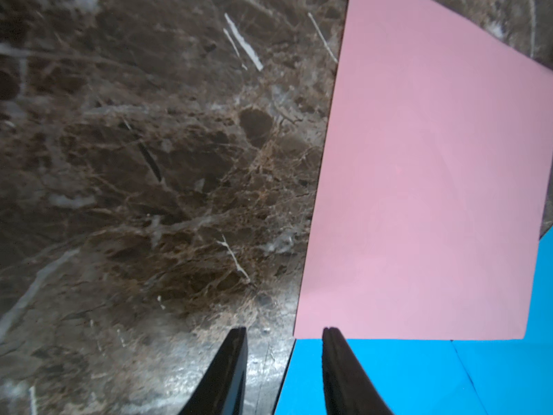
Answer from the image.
Are the gripper's fingertips right or left of the pink paper located at 435,177 from this viewpoint?
Answer: left
To be centred horizontally in the shot, must the blue paper located at 552,372 move to the right or to the left?
Answer: left
Please state whether the blue paper located at 552,372 is down or up from the pink paper located at 435,177 in the image frame.
Answer: down
